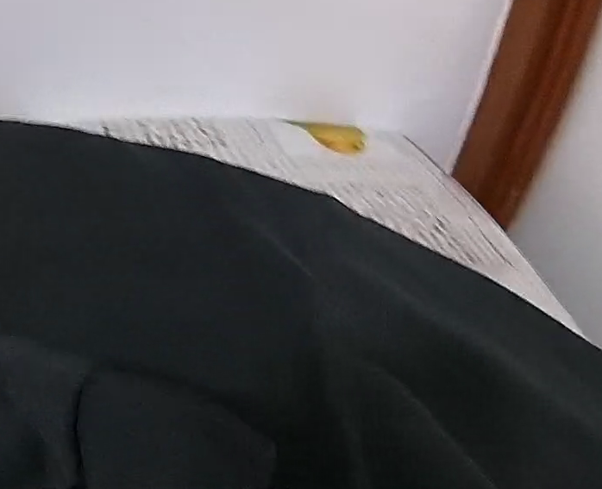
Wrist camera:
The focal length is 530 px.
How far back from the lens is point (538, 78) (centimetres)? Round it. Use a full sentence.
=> Point (538, 78) is at a depth of 44 centimeters.
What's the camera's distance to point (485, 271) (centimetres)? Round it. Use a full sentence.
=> The distance from the camera to point (485, 271) comes out to 33 centimeters.
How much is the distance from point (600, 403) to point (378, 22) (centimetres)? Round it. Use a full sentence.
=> Measured point to point, point (600, 403) and point (378, 22) are 33 centimeters apart.
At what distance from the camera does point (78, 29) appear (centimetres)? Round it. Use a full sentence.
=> Along the camera's viewing axis, point (78, 29) is 33 centimeters out.
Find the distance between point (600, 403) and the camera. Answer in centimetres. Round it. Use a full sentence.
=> The distance from the camera to point (600, 403) comes out to 24 centimeters.
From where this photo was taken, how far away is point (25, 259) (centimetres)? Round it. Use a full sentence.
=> Seen from the camera, point (25, 259) lies at a depth of 21 centimeters.
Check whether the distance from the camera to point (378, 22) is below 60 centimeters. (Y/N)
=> Y
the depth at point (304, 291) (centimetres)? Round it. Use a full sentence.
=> Seen from the camera, point (304, 291) lies at a depth of 22 centimeters.
